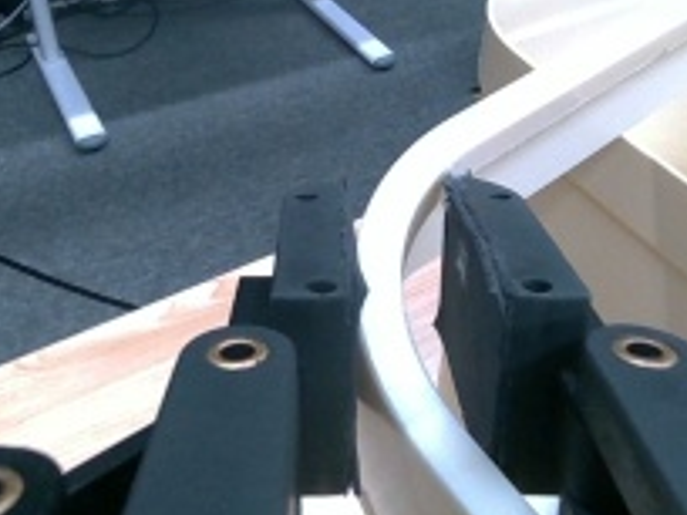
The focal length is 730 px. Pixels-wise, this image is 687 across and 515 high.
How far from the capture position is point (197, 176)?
1.500 meters

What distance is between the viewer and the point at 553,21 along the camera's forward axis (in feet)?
0.787

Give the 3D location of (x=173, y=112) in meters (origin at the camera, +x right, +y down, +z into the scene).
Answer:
(-0.389, -0.331, 1.641)

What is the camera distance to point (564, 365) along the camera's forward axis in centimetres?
7.8

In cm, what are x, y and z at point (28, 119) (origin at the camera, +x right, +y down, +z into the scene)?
(-70.3, -30.8, 159.2)

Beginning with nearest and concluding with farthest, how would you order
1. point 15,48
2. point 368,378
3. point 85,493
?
point 85,493
point 368,378
point 15,48

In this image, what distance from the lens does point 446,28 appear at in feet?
6.451

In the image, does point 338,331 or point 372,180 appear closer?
point 338,331

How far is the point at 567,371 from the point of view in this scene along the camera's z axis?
7.7cm

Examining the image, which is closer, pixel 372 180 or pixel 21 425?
pixel 21 425

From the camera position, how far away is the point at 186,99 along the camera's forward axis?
5.500ft

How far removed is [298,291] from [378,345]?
15 mm

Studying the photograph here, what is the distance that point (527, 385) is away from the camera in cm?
7.8

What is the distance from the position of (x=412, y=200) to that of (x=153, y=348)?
397 millimetres

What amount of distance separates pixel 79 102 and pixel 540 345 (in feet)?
5.479

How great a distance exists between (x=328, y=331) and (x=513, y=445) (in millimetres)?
24

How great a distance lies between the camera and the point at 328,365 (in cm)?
8.0

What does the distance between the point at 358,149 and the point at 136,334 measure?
115.3 centimetres

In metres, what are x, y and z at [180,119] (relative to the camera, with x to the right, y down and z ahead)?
(-0.369, -0.312, 1.623)

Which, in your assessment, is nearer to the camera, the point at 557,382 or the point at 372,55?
the point at 557,382

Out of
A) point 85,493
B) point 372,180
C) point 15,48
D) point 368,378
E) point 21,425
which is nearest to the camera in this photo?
point 85,493

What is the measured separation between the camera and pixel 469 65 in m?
1.839

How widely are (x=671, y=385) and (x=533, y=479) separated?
22mm
